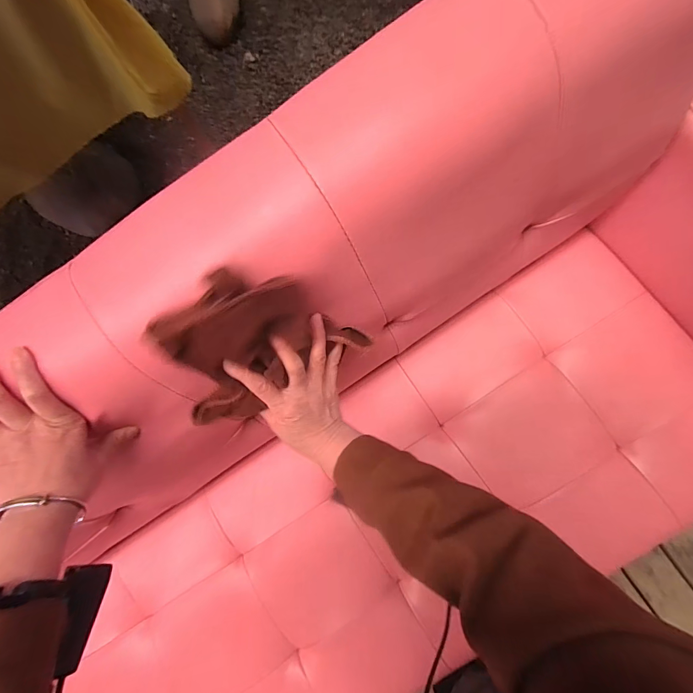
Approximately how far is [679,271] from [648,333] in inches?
4.19

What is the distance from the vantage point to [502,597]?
0.260 metres

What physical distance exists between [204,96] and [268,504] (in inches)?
47.92

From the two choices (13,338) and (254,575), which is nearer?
(13,338)

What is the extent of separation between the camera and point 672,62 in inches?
13.75

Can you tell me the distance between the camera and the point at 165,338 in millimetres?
283

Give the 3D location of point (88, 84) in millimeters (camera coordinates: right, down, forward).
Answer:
(-510, -519, 673)

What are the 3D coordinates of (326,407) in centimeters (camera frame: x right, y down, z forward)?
(-2.4, 6.7, 39.7)

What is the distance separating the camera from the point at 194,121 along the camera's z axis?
1081mm

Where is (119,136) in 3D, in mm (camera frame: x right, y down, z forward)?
(-691, -638, 1041)

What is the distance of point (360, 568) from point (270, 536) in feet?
0.572

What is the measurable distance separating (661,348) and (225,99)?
1.288 metres

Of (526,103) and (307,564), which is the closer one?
(526,103)

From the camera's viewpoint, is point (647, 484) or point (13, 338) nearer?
point (13, 338)

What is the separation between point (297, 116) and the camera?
0.978ft

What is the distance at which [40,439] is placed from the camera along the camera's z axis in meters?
0.296

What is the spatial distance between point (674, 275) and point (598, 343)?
0.152 m

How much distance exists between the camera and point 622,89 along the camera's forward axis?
0.341 meters

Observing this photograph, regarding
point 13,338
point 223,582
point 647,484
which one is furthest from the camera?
point 223,582

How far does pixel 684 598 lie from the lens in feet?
2.875

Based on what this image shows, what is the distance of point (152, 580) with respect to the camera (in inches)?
26.25

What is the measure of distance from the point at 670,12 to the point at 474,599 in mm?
517

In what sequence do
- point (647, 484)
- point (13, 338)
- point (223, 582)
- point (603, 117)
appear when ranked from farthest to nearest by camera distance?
point (223, 582), point (647, 484), point (603, 117), point (13, 338)
